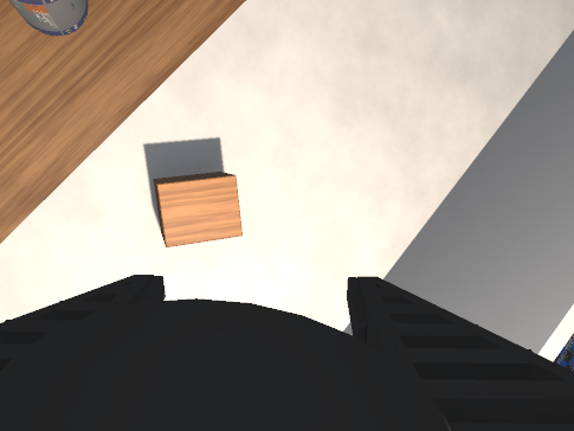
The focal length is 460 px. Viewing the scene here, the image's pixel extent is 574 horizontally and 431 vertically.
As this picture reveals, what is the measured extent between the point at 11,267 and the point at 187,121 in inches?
7.82

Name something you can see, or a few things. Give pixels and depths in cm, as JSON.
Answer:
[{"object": "block", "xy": [198, 207], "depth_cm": 36.9}]

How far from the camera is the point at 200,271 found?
0.452 meters

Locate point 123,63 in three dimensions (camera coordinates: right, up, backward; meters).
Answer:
(-0.143, 0.133, -0.406)

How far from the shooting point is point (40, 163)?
0.396 metres

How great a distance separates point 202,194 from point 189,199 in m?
0.011

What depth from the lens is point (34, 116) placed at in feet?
1.280

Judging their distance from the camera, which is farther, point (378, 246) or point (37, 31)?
point (378, 246)

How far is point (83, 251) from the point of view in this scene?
16.37 inches

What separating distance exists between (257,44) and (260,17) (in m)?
0.025

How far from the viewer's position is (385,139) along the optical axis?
1.627 feet

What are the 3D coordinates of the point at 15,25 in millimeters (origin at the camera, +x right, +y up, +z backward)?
(-219, 154, -378)

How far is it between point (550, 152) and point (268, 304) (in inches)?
14.61

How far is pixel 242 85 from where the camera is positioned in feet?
1.446

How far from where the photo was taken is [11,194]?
0.392 meters

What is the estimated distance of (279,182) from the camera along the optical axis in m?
0.465
